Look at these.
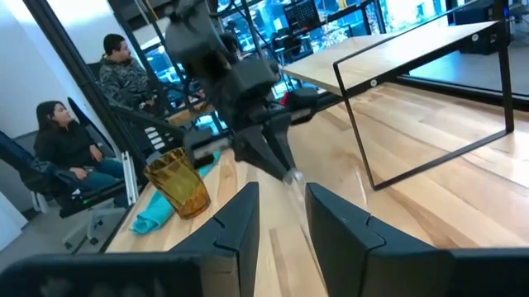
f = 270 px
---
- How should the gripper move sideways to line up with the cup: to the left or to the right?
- Left
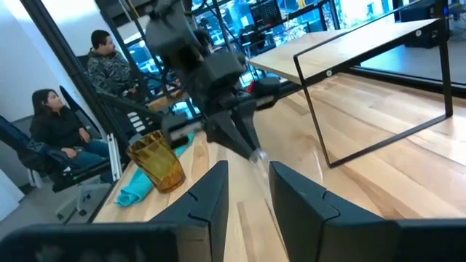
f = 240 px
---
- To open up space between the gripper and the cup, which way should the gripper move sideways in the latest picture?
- Right
